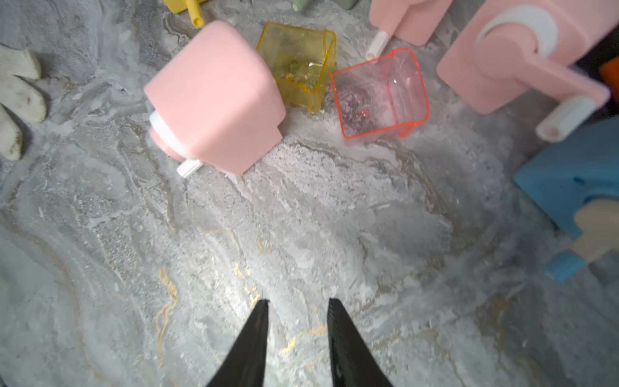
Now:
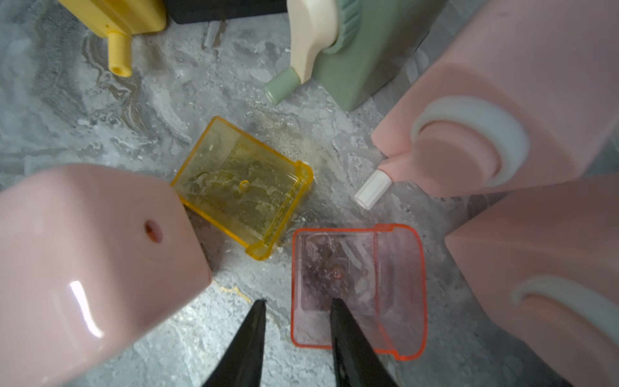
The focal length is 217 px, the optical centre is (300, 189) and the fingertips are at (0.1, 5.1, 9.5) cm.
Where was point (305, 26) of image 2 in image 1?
out of view
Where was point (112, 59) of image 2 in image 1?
[193, 13]
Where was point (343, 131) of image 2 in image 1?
[348, 24]
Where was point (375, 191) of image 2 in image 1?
[378, 45]
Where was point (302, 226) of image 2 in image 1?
[334, 93]
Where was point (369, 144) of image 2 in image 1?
[370, 27]
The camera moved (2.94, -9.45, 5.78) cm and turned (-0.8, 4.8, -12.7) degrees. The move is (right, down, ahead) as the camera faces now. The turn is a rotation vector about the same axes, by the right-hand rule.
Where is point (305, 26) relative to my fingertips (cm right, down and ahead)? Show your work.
In image 1: out of view, so can't triangulate
Depth by eye: about 8.6 cm
Right of the camera: about 0.2 cm
Down from the camera: about -6.0 cm
From the fingertips = (right, down, depth) - fingertips = (0.2, -6.0, 8.6) - (0.1, 5.1, 9.5) = (0.1, -11.1, -0.9) cm
Is that point where the fingertips would close? no
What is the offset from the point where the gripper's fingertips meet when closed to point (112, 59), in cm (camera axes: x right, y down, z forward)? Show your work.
In image 1: (193, 13)
Lens distortion: small
With the camera's turn undone = (193, 13) rotated by (0.8, -4.8, 12.7) degrees = (213, -21)
Shift in x = 213 - 112 = 101 px
Pixels from centre = 213 - 300 = -87 px
Depth = (focal length * move right - pixels from centre * move ahead) / shift = (217 * 2.94 - (-87) * 5.78) / 101 = (637.98 - (-502.86)) / 101 = 1140.84 / 101 = 11.3 cm
Right of the camera: about -9.8 cm
Down from the camera: about -6.3 cm
From the fingertips = (right, down, depth) - fingertips = (-9.8, -6.3, 11.3) - (0.1, 5.1, 9.5) = (-9.9, -11.4, 1.8) cm
Is that point where the fingertips would close? no
